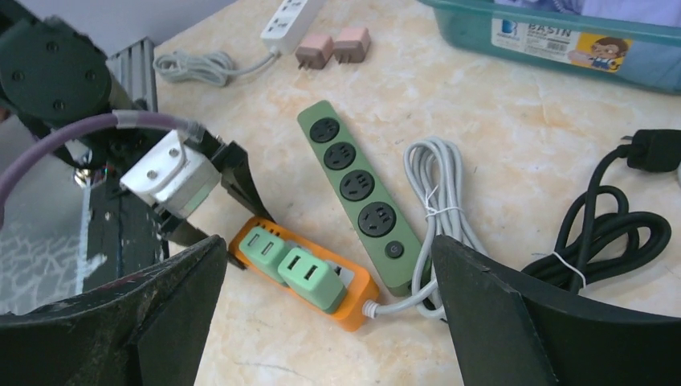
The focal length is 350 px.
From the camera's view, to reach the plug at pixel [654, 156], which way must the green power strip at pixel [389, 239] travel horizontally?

right

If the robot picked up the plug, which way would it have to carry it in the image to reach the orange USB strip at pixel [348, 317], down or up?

down

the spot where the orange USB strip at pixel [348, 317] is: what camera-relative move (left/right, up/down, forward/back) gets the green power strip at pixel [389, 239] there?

0.037 metres left, 0.056 metres down, 0.044 metres back

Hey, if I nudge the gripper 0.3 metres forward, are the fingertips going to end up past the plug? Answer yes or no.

yes

